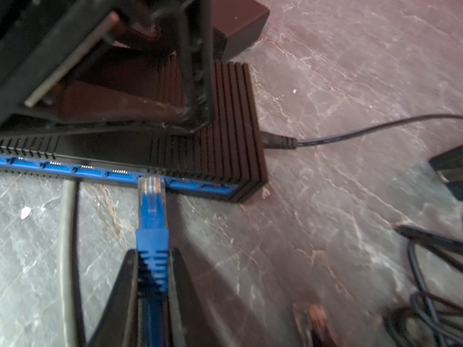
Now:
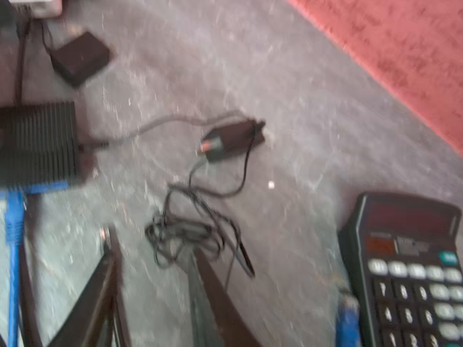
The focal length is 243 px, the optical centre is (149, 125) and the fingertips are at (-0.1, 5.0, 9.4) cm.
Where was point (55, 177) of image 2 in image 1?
[226, 176]
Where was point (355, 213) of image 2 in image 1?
out of view
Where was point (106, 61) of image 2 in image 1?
[257, 33]
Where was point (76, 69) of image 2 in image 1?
[229, 31]
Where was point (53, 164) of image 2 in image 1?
[223, 155]
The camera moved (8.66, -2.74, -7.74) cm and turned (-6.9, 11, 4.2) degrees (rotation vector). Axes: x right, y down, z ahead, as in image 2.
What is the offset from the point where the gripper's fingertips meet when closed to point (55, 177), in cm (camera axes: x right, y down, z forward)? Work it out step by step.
Match in image 1: (226, 176)
Lens distortion: small
Without the rotation = (226, 176) rotated by (6.9, -11, -4.2) degrees = (178, 141)
Parallax in x = 178 - 55 = 123 px
Pixels from centre = 178 - 149 = 29 px
Depth = (focal length * move right - pixels from centre * move ahead) / parallax = (243 * 8.66 - 29 * (-7.74)) / 123 = (2104.38 - (-224.46)) / 123 = 2328.84 / 123 = 18.9 cm
Right of the camera: about -7.3 cm
Down from the camera: about 3.8 cm
Offset = (right, down, depth) - fingertips = (-7.3, 3.8, 18.9) - (-0.1, 5.0, 9.4) = (-7.2, -1.2, 9.5) cm
Would the fingertips close on that exact spot? no
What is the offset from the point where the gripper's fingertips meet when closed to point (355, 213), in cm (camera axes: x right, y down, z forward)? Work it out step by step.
Match in image 1: out of view, so can't triangulate
Depth by eye: about 22.9 cm
Right of the camera: about 19.5 cm
Down from the camera: about 7.8 cm
Offset = (right, down, depth) - fingertips = (19.5, 7.8, 22.9) - (-0.1, 5.0, 9.4) = (19.6, 2.8, 13.5) cm
Would the fingertips close on that exact spot? no
